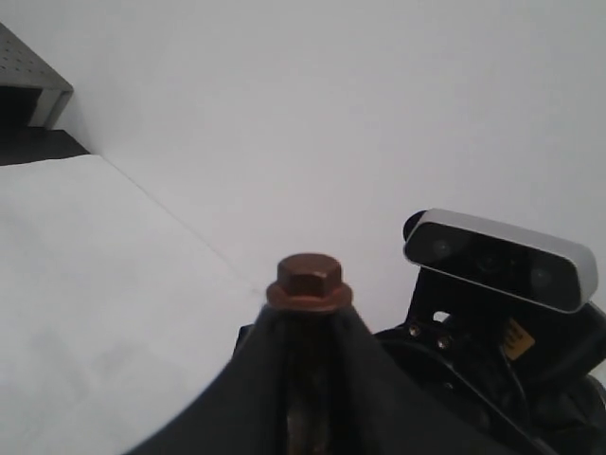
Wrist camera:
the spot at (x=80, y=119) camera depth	75.9 cm
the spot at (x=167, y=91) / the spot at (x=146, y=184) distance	15.1 cm
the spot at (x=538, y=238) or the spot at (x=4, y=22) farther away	the spot at (x=4, y=22)
